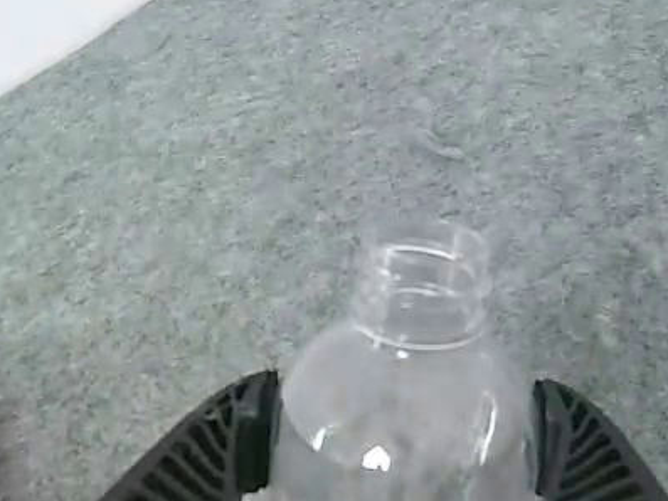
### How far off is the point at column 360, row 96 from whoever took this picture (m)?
0.346 metres

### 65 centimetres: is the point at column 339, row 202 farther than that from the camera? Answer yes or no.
no

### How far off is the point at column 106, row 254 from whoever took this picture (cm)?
35.0 centimetres

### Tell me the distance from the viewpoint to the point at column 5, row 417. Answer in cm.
31.9 centimetres

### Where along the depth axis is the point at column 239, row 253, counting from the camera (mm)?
322 millimetres

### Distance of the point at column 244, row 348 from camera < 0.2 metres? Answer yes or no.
no

